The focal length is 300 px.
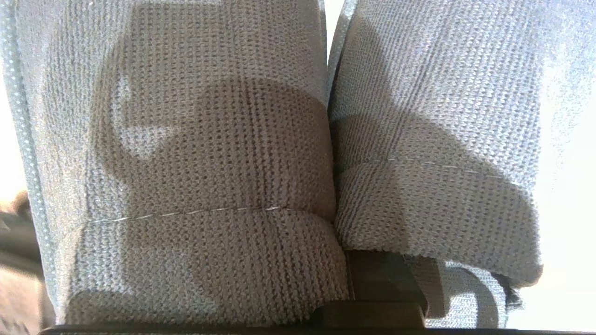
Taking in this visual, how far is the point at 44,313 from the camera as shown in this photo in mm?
290

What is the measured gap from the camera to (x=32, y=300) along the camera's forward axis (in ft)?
0.94
